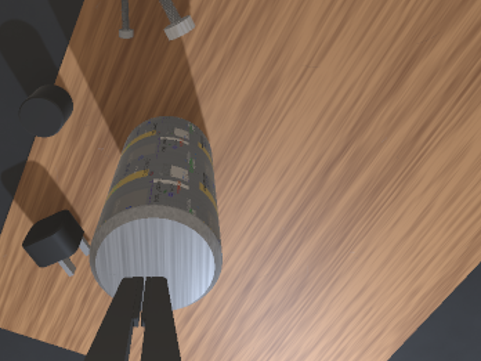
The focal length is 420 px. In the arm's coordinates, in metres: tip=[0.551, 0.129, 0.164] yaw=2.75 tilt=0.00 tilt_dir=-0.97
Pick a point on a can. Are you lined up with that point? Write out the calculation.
Can: at (161, 213)
Going straight down, the gripper lands at: (168, 110)
Error right in the image ≈ 0.002 m
Error up in the image ≈ -0.006 m
Image right, in the arm's axes = (cos(yaw), sin(yaw)) = (cos(2.75), sin(2.75)) = (-0.924, 0.382)
Image up, in the arm's axes = (-sin(yaw), cos(yaw)) = (-0.382, -0.924)
Move = error right · image right + error up · image up = 0.002 · (-0.924, 0.382) + (-0.006) · (-0.382, -0.924) = (0.000, 0.006) m
New position = tip + move = (0.551, 0.129) + (0.000, 0.006) = (0.551, 0.135) m
Length of the move = √(0.000² + 0.006²) = 0.006 m
Lined up (within 0.02 m)? 0.006 < 0.02, so yes
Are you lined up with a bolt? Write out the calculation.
Bolt: at (173, 15)
Going straight down, the gripper lands at: (168, 110)
Error right in the image ≈ 0.005 m
Error up in the image ≈ 0.068 m
Image right, in the arm's axes = (cos(yaw), sin(yaw)) = (cos(2.75), sin(2.75)) = (-0.924, 0.382)
Image up, in the arm's axes = (-sin(yaw), cos(yaw)) = (-0.382, -0.924)
Move = error right · image right + error up · image up = 0.005 · (-0.924, 0.382) + 0.068 · (-0.382, -0.924) = (-0.031, -0.061) m
New position = tip + move = (0.551, 0.129) + (-0.031, -0.061) = (0.520, 0.068) m
Length of the move = √((-0.031)² + (-0.061)²) = 0.068 m
Lined up (within 0.02 m)? 0.068 ≥ 0.02, so no
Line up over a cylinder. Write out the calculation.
Cylinder: at (46, 111)
Going straight down, the gripper lands at: (168, 110)
Error right in the image ≈ -0.079 m
Error up in the image ≈ 0.010 m
Image right, in the arm's axes = (cos(yaw), sin(yaw)) = (cos(2.75), sin(2.75)) = (-0.924, 0.382)
Image up, in the arm's axes = (-sin(yaw), cos(yaw)) = (-0.382, -0.924)
Move = error right · image right + error up · image up = -0.079 · (-0.924, 0.382) + 0.010 · (-0.382, -0.924) = (0.069, -0.039) m
New position = tip + move = (0.551, 0.129) + (0.069, -0.039) = (0.620, 0.090) m
Length of the move = √(0.069² + (-0.039)²) = 0.079 m
Already lined up (within 0.02 m)? 0.079 ≥ 0.02, so no
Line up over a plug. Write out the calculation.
Plug: at (55, 241)
Going straight down, the gripper lands at: (168, 110)
Error right in the image ≈ -0.084 m
Error up in the image ≈ -0.090 m
Image right, in the arm's axes = (cos(yaw), sin(yaw)) = (cos(2.75), sin(2.75)) = (-0.924, 0.382)
Image up, in the arm's axes = (-sin(yaw), cos(yaw)) = (-0.382, -0.924)
Move = error right · image right + error up · image up = -0.084 · (-0.924, 0.382) + (-0.090) · (-0.382, -0.924) = (0.112, 0.051) m
New position = tip + move = (0.551, 0.129) + (0.112, 0.051) = (0.663, 0.180) m
Length of the move = √(0.112² + 0.051²) = 0.123 m
Already lined up (within 0.02 m)? 0.123 ≥ 0.02, so no
